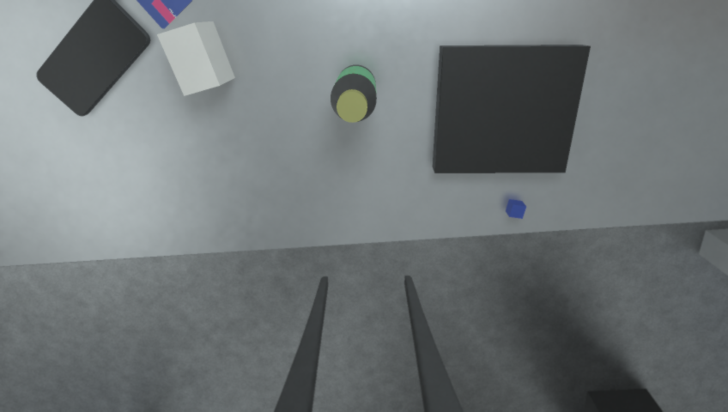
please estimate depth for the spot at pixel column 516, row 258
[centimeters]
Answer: 162.8 cm
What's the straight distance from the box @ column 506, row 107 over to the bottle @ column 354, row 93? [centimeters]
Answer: 21.6 cm
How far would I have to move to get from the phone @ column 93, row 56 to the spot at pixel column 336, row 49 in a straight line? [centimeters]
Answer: 29.7 cm
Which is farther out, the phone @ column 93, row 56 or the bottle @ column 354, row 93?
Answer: the phone
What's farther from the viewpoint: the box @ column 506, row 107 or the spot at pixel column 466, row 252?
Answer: the spot at pixel column 466, row 252
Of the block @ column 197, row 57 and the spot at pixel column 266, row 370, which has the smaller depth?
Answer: the block @ column 197, row 57
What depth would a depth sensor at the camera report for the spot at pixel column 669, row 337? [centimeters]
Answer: 177.6 cm
